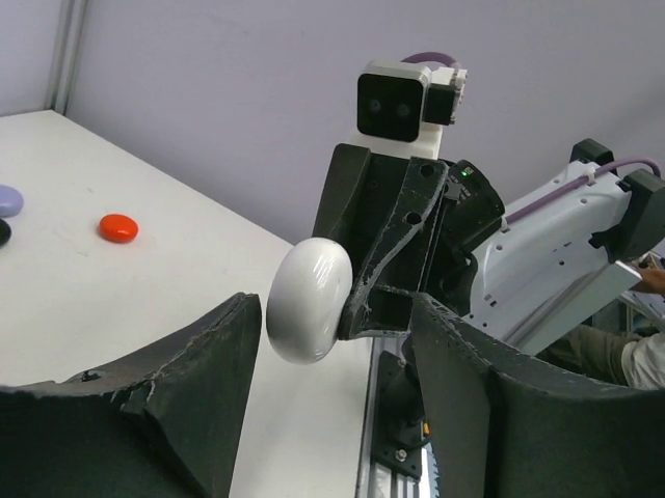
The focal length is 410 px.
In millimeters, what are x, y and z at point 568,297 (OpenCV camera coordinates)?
(402, 75, 688)

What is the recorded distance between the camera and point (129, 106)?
75.9cm

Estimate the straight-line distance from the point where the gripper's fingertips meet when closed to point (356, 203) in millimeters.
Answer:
101

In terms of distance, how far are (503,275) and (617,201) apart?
12.3cm

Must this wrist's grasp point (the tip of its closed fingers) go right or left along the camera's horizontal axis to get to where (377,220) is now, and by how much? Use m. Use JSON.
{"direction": "right", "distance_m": 0.026}

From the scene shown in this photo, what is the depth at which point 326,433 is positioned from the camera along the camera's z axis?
478mm

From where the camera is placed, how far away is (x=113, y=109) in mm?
766

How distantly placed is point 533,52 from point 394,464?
62.6 centimetres

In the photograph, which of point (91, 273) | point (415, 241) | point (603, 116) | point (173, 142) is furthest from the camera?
point (173, 142)

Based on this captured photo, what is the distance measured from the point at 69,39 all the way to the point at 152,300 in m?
0.54

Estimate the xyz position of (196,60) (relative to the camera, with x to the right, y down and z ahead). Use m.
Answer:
(-0.238, -0.337, 0.706)

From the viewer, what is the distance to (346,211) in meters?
0.22

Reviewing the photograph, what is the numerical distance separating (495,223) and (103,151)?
67.9 centimetres

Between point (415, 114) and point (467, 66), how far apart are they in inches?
19.07

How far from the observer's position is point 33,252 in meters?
0.47

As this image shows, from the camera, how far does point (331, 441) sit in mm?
473

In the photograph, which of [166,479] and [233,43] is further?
[233,43]

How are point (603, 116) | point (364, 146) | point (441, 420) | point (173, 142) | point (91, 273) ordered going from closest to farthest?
1. point (441, 420)
2. point (364, 146)
3. point (91, 273)
4. point (603, 116)
5. point (173, 142)

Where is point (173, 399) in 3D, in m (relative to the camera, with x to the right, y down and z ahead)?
(-0.028, 0.026, 0.072)

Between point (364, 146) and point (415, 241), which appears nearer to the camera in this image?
point (415, 241)

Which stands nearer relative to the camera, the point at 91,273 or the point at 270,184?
the point at 91,273

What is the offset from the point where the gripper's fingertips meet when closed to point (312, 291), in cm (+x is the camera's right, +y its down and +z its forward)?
(-0.7, -0.5, -1.2)

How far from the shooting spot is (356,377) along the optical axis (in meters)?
0.58

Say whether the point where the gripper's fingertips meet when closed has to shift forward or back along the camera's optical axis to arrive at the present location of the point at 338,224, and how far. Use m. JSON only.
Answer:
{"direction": "forward", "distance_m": 0.064}

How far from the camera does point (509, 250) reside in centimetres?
37.2

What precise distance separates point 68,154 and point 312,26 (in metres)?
0.45

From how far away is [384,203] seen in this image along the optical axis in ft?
0.78
